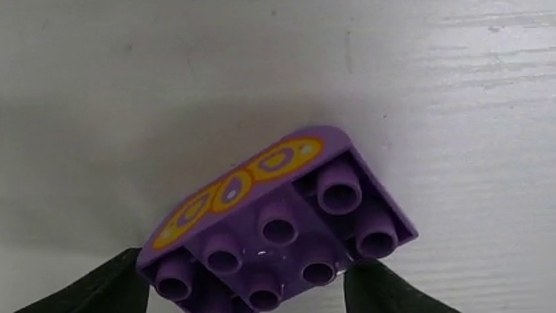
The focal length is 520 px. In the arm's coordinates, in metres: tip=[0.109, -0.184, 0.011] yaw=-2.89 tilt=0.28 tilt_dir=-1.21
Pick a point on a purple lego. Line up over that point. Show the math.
Purple lego: at (266, 235)
Going straight down, the gripper lands at: (242, 260)
Gap right in the picture ≈ 0.008 m
Gap up in the picture ≈ 0.031 m
Picture right, in the arm's axes = (cos(yaw), sin(yaw)) = (cos(-2.89), sin(-2.89)) = (-0.969, -0.249)
Picture up, in the arm's axes = (-sin(yaw), cos(yaw)) = (0.249, -0.969)
Move = gap right × picture right + gap up × picture up = 0.008 × (-0.969, -0.249) + 0.031 × (0.249, -0.969) = (0.000, -0.032) m
Goal = tip + move = (0.109, -0.184) + (0.000, -0.032) = (0.109, -0.216) m
Distance to move = √(0.000² + (-0.032)²) = 0.032 m
Lined up to begin with (within 0.02 m)? 0.032 ≥ 0.02, so no
